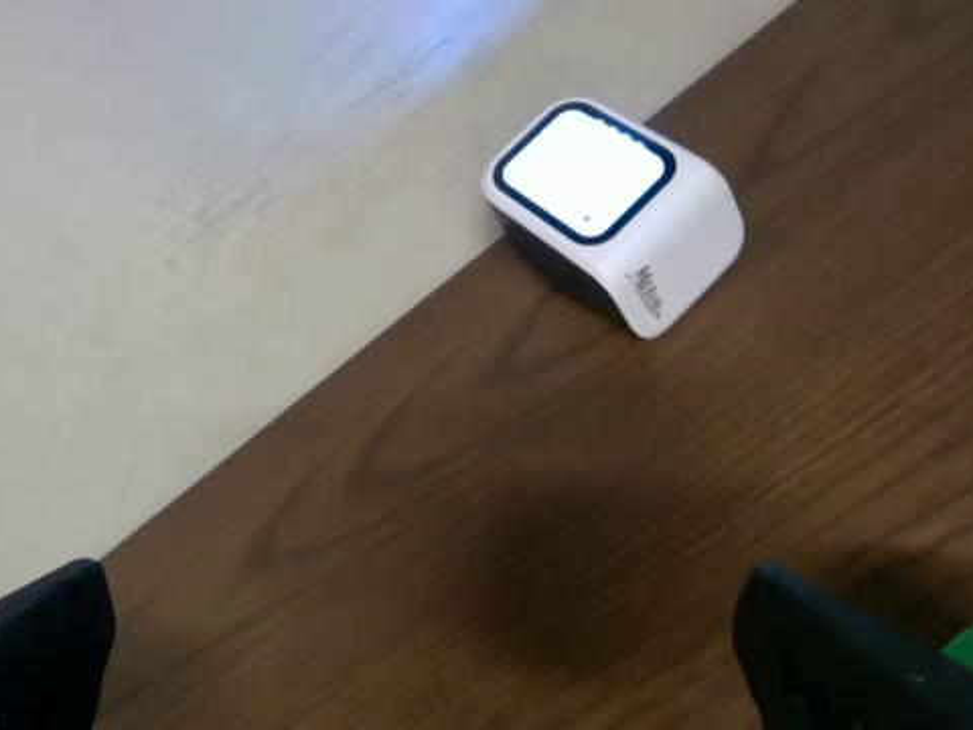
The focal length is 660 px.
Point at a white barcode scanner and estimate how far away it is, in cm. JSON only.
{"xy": [613, 203], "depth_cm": 34.8}
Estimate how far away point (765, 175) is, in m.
0.398
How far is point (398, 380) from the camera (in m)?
0.450
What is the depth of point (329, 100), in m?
0.383
